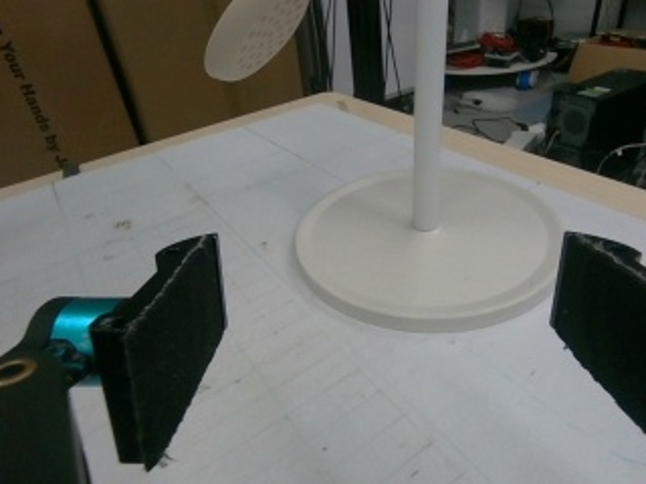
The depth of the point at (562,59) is 303 centimetres.
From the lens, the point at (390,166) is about 47 centimetres away.
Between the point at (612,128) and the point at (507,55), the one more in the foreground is the point at (612,128).
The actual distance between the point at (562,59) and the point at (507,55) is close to 41 centimetres.
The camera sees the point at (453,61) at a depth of 303 centimetres.
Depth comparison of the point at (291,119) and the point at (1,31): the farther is the point at (1,31).
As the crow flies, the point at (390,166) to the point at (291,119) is 24 centimetres.
